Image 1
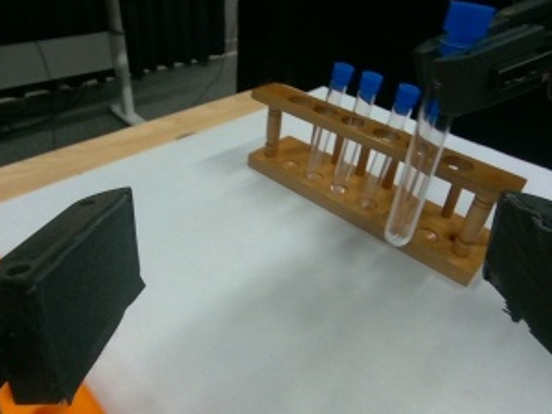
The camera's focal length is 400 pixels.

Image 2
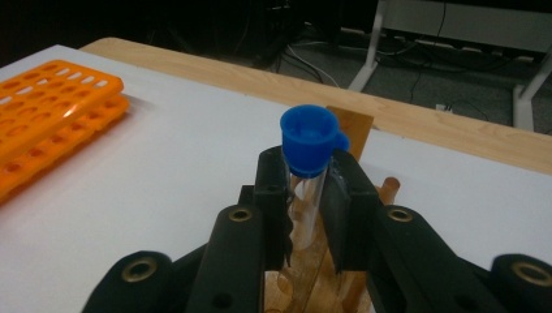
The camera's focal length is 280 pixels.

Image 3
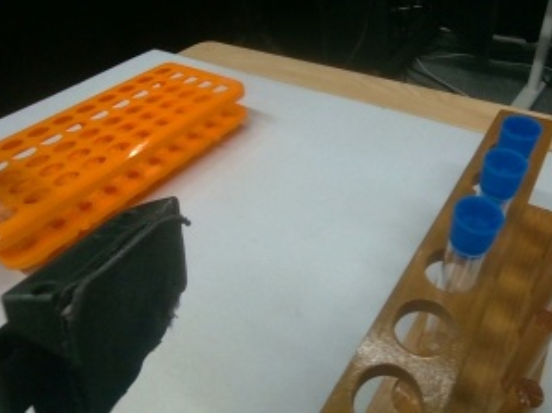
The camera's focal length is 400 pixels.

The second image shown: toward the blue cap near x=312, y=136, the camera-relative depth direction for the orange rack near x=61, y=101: closer
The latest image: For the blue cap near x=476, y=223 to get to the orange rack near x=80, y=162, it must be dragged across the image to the left.
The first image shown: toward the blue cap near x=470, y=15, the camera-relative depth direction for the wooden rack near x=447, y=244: closer
